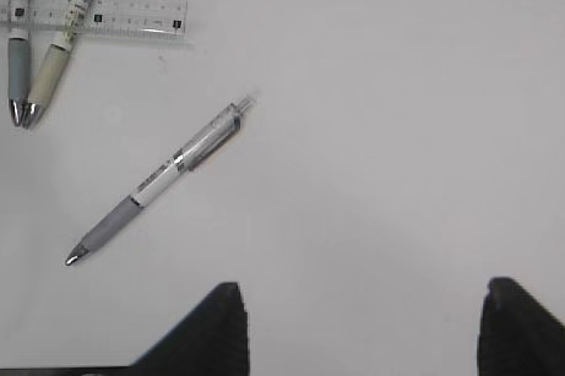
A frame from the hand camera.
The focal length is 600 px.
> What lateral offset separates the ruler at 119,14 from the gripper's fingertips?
0.149 m left.
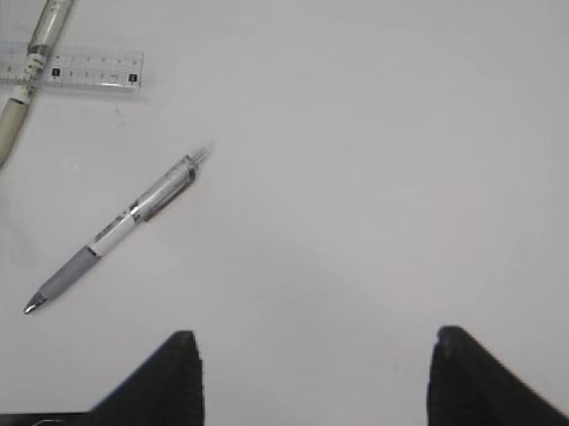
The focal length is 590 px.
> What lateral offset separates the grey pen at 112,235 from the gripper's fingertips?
0.122 m left.
